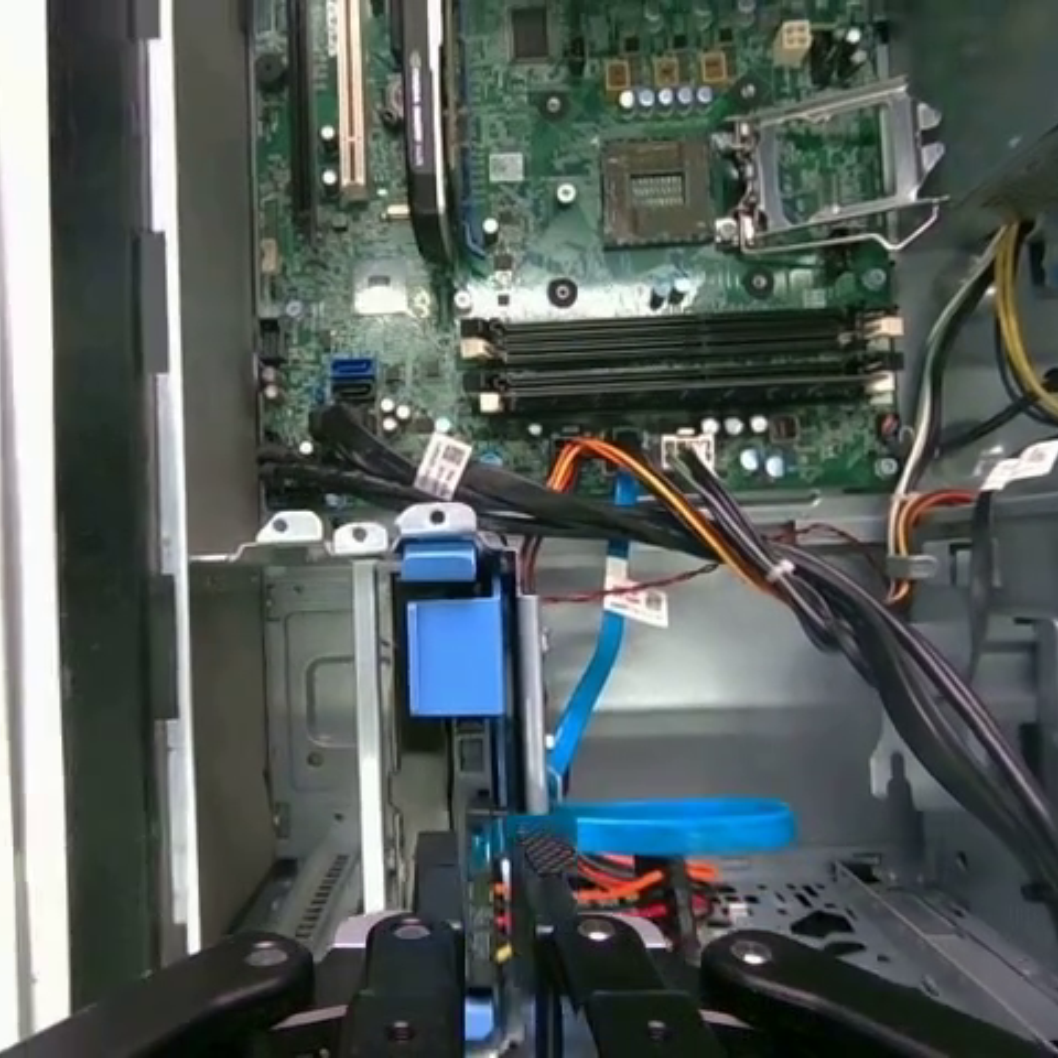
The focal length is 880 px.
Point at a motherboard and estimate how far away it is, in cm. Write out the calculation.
Location: (512, 265)
Opposite edges: (258, 245), (882, 245)
Size in pixels = 882 - 258 = 624 px
Real size ≈ 23.9 cm
Depth = focal length * real size / size in pixels = 880 * 23.9 / 624 = 33.7 cm
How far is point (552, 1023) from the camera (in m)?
0.108
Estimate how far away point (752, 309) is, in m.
0.330
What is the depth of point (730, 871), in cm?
34.0
